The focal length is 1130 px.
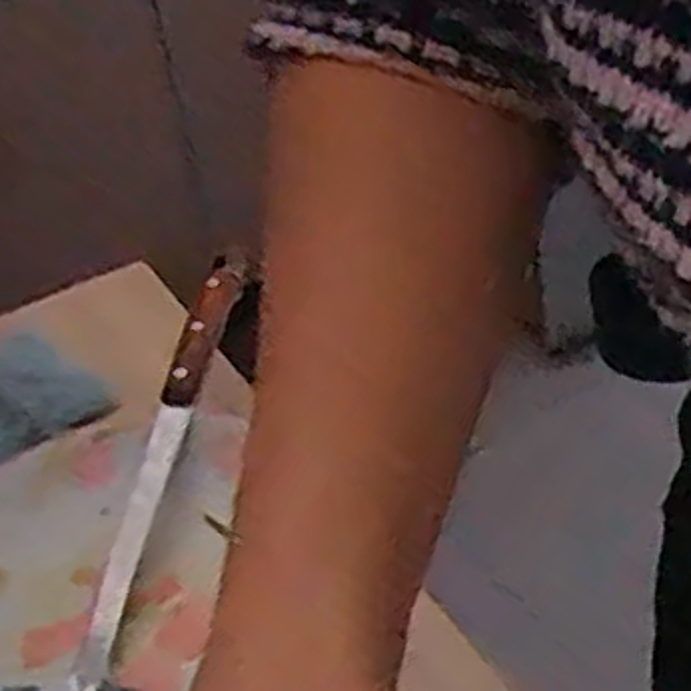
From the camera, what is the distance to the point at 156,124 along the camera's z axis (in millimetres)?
738

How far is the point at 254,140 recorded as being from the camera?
33.02 inches

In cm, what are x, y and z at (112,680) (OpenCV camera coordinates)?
(-9.2, 13.3, 47.9)

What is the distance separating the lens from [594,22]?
0.195 meters

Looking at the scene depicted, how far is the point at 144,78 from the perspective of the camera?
71.4 cm

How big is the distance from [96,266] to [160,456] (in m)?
0.227

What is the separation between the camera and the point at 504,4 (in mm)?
275

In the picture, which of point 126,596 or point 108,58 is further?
point 108,58

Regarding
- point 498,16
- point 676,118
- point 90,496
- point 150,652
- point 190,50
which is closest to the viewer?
point 676,118

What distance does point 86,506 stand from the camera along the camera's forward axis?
1.804ft

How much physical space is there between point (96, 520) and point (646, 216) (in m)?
0.400

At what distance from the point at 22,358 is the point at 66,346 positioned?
80mm

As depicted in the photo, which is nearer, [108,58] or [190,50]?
[108,58]

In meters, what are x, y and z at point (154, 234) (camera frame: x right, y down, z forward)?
(-0.127, -0.075, 0.768)

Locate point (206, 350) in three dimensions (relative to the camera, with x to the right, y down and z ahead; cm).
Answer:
(-6.8, 0.2, 57.0)

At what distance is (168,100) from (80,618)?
1.197ft

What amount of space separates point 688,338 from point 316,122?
0.115 metres

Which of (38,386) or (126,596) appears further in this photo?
(38,386)

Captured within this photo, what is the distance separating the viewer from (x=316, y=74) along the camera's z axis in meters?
0.298

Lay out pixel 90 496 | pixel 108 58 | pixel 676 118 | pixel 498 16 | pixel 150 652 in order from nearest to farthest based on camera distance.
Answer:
pixel 676 118 → pixel 498 16 → pixel 150 652 → pixel 90 496 → pixel 108 58

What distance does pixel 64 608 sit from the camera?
50.8 cm

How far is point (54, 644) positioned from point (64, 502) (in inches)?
2.93

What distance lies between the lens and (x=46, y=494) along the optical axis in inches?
21.37
